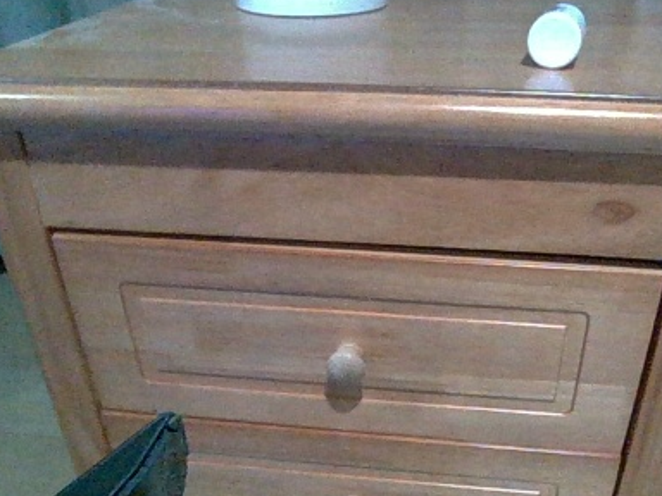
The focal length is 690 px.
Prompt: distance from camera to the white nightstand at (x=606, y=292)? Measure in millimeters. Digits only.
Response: Not found.

Prompt: Estimate depth: the nightstand at (x=371, y=105). Measure in millimeters. Digits only.
Response: 350

Prompt: How far is the spot at pixel (x=523, y=362) from where the picture was taken? Measure in millimeters. Digits only.
Response: 419

Prompt: Measure the spot at pixel (x=414, y=200) to the spot at pixel (x=62, y=126), straight line. Measure in millimeters. Digits only.
Response: 201

